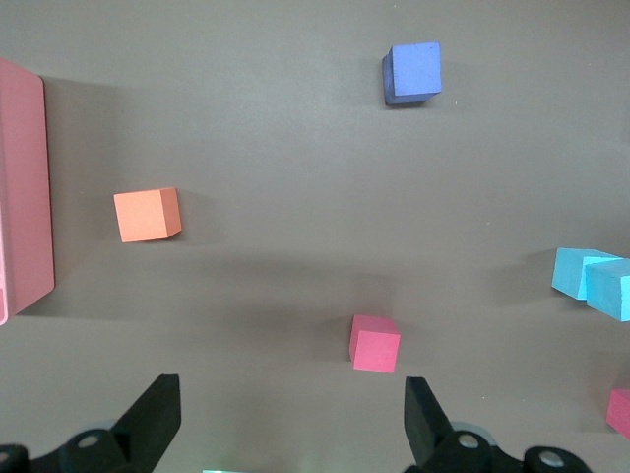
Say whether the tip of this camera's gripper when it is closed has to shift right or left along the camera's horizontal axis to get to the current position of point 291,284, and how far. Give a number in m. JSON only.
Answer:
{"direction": "left", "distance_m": 0.029}

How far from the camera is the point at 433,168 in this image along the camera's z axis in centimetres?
54.5

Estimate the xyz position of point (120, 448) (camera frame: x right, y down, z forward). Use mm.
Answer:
(-54, 57, 103)

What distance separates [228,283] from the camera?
0.57m

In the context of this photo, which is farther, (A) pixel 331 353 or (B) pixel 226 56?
(A) pixel 331 353

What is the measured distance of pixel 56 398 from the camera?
59.1 centimetres

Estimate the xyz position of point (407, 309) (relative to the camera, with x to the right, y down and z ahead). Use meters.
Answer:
(0.136, 0.105, 0.584)

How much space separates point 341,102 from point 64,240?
442mm

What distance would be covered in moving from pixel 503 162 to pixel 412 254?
0.18 metres

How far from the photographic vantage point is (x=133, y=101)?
20.27 inches

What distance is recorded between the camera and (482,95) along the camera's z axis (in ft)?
1.73

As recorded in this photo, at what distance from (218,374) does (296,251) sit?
0.23 m

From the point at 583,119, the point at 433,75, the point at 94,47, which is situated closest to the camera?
the point at 433,75

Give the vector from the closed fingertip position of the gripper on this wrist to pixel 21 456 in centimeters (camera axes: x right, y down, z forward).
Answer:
(-6.5, -0.8, -6.8)

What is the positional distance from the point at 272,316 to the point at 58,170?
14.40 inches

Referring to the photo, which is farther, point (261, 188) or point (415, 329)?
point (415, 329)

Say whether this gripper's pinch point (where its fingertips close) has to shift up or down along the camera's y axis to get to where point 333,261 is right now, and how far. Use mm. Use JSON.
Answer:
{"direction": "up", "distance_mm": 32}

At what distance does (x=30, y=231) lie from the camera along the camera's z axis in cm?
49.0

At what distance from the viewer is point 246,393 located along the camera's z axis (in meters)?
0.60

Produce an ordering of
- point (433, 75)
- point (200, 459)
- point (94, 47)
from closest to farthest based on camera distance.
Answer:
point (433, 75)
point (94, 47)
point (200, 459)

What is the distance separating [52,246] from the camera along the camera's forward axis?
546mm

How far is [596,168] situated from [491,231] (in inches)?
6.86

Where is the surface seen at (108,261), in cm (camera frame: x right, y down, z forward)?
(-30.6, 3.0, 55.5)

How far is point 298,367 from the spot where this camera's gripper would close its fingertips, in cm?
45.2

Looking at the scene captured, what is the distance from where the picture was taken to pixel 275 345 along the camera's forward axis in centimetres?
58.7

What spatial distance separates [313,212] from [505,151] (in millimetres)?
289
